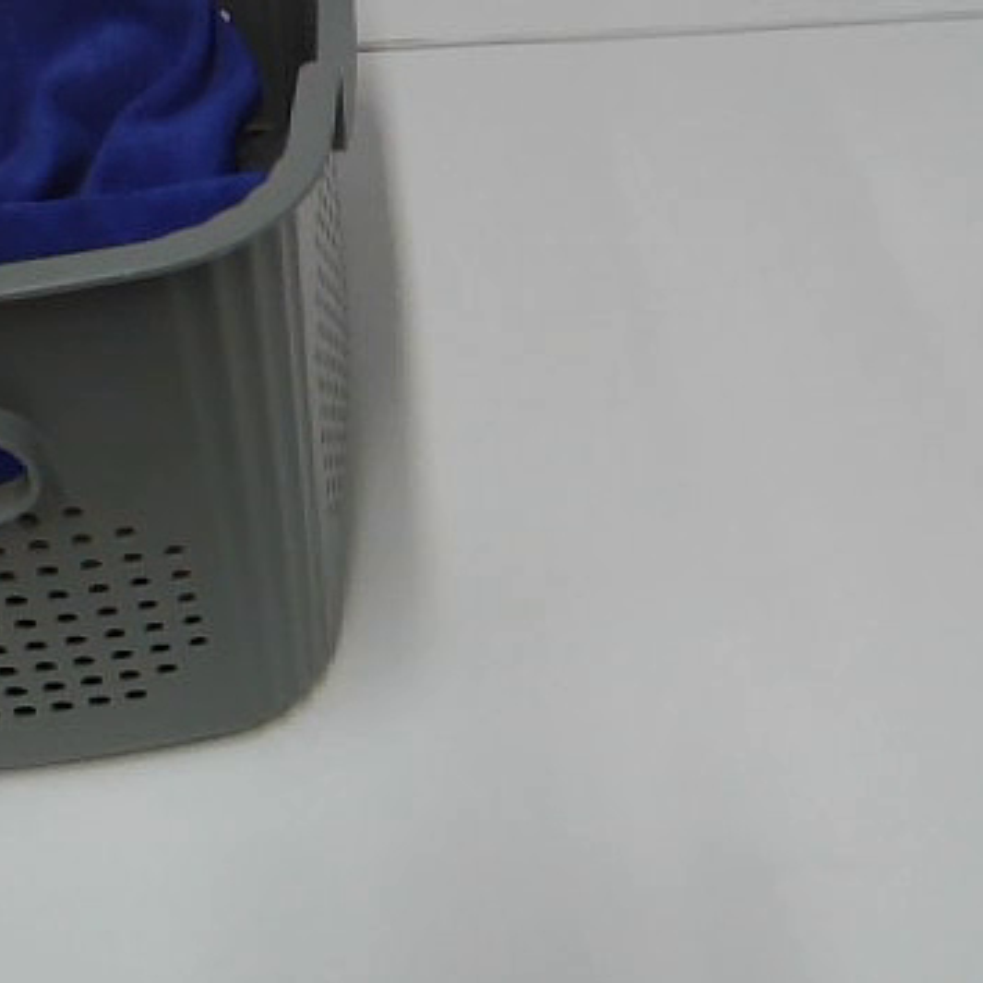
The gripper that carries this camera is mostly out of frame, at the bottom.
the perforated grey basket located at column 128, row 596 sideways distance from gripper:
Left 8.0 cm
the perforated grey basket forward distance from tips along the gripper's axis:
23.2 cm
